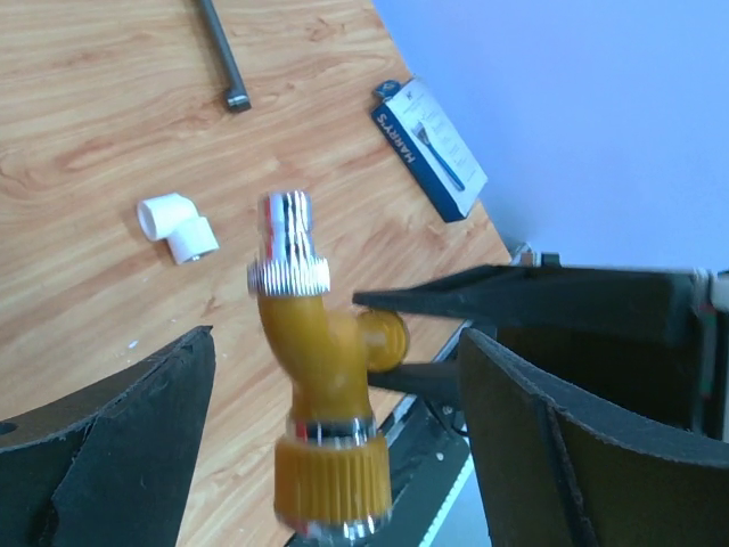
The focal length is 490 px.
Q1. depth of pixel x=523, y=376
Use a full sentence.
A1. The depth of pixel x=523, y=376 is 4.3 inches.

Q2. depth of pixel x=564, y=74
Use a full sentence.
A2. The depth of pixel x=564, y=74 is 28.1 inches.

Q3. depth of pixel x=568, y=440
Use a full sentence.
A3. The depth of pixel x=568, y=440 is 3.2 inches.

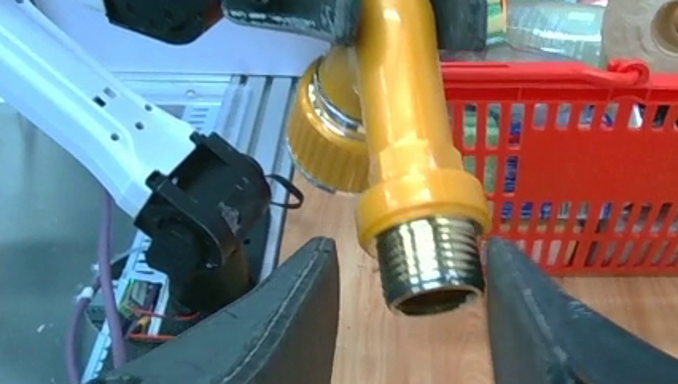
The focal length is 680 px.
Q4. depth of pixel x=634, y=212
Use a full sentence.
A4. The depth of pixel x=634, y=212 is 19.8 inches.

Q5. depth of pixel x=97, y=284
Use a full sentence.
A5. The depth of pixel x=97, y=284 is 23.7 inches.

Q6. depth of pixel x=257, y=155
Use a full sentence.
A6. The depth of pixel x=257, y=155 is 28.3 inches.

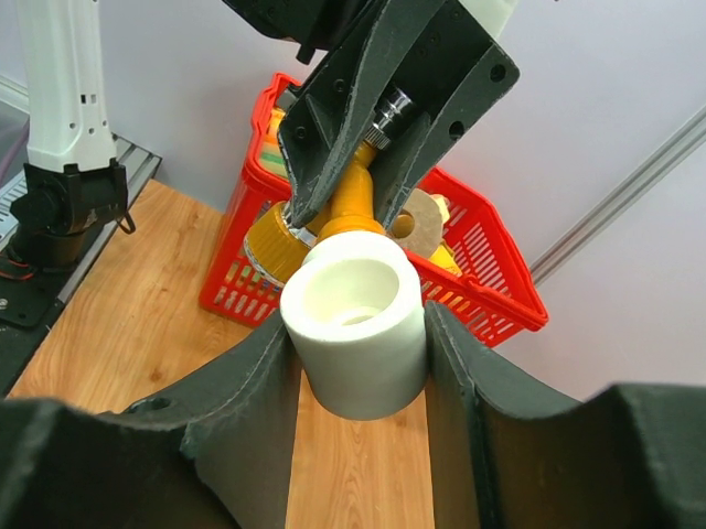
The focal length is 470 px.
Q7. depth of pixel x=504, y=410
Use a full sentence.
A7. The depth of pixel x=504, y=410 is 2.6 inches.

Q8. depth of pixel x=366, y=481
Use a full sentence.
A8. The depth of pixel x=366, y=481 is 23.1 inches.

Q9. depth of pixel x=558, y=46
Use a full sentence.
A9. The depth of pixel x=558, y=46 is 27.7 inches.

